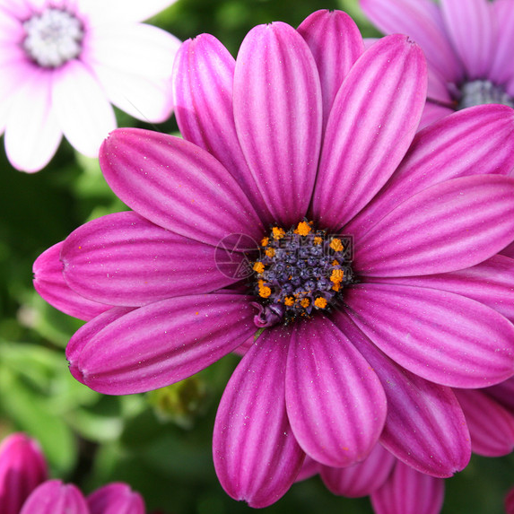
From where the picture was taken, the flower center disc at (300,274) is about 5 in away.
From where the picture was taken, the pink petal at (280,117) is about 4 in away.
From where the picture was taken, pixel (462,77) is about 5 in away.
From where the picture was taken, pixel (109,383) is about 4 in away.
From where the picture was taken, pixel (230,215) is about 4 in away.
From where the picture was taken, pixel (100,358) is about 4 in away.
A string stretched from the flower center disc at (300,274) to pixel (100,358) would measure 1 in.
